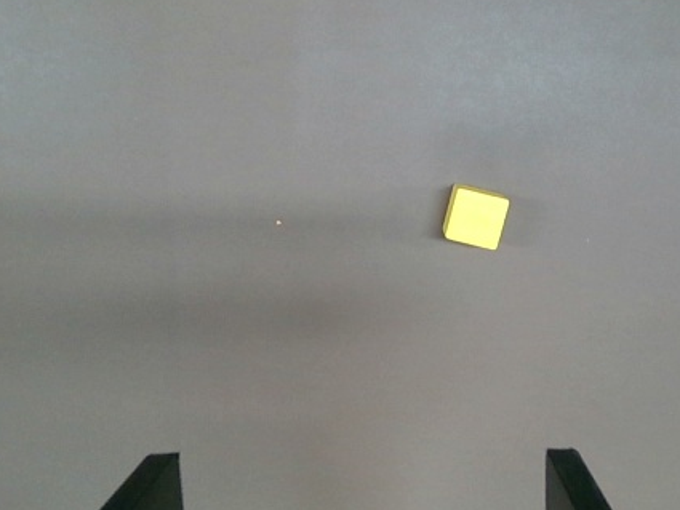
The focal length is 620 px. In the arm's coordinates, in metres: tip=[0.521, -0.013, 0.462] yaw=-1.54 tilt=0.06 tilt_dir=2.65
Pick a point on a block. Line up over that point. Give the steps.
Block: at (476, 219)
Where the gripper would land: (403, 220)
Gap right in the image: about 0.069 m
Gap up in the image: about 0.007 m
Image right, in the arm's axes = (cos(yaw), sin(yaw)) = (cos(-1.54), sin(-1.54)) = (0.031, -1.000)
Image up, in the arm's axes = (-sin(yaw), cos(yaw)) = (1.000, 0.031)
Move = gap right * image right + gap up * image up = 0.069 * (0.031, -1.000) + 0.007 * (1.000, 0.031) = (0.009, -0.069) m
New position = tip + move = (0.521, -0.013) + (0.009, -0.069) = (0.530, -0.082) m
Length of the move = sqrt(0.009^2 + (-0.069)^2) = 0.070 m
Lined up before the move (within 0.02 m)? 0.070 >= 0.02, so no
